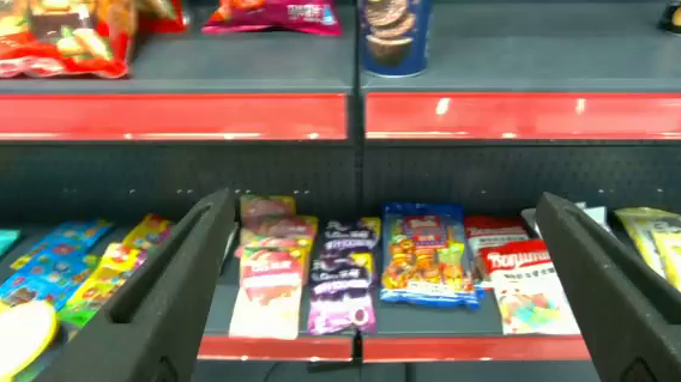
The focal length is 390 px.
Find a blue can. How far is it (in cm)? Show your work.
Position in the image: (395, 36)
Edges: (365, 38), (426, 38)
Size in the image = 426 - 365 = 61 px
Physical size ≈ 5.4 cm
Distance = focal length × physical size / size in the image = 390 × 5.4 / 61 = 34.5 cm
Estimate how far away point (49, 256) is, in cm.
70.6
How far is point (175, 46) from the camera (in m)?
0.43
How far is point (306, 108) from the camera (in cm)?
33.2
